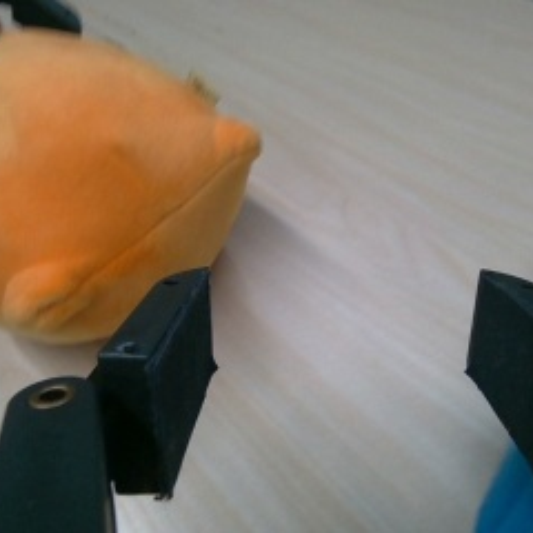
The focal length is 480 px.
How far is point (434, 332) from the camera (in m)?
0.206
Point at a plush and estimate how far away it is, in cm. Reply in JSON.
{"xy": [58, 189], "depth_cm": 15.6}
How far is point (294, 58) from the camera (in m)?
0.389
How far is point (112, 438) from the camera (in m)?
0.068
